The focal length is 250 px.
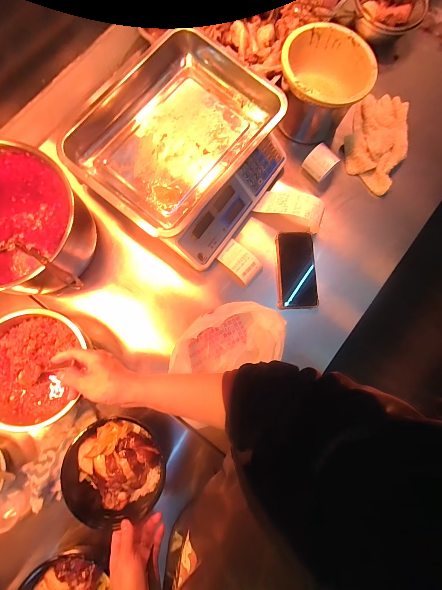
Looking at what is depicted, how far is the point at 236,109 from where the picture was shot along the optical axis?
500 millimetres

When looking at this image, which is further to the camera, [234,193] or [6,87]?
[6,87]

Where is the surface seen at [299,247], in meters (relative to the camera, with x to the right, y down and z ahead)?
(0.177, -0.107, 0.574)

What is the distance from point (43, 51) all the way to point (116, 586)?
1.068 m

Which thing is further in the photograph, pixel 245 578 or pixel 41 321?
pixel 41 321

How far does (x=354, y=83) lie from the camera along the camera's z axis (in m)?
0.546

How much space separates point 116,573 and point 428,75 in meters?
1.208

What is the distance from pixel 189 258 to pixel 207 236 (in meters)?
0.059

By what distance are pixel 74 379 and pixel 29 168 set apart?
1.225ft

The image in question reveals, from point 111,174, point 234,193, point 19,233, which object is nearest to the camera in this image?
point 19,233

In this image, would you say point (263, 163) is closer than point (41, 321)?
No

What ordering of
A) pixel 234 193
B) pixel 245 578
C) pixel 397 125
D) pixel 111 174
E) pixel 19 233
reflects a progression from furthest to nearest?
pixel 397 125, pixel 234 193, pixel 111 174, pixel 19 233, pixel 245 578

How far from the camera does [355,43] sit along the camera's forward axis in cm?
51.6

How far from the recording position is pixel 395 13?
2.000 ft

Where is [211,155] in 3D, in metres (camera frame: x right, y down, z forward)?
(-0.018, -0.267, 0.486)

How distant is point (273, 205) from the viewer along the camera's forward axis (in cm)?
55.1

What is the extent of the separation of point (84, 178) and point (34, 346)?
306 millimetres

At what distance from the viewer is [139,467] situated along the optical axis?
1.421 ft

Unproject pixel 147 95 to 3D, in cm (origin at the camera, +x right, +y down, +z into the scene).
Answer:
(-14.3, -38.9, 49.3)

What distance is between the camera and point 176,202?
0.468 meters

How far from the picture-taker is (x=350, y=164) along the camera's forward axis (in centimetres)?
60.0

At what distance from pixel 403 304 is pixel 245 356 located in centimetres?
171.7

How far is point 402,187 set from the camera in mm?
656
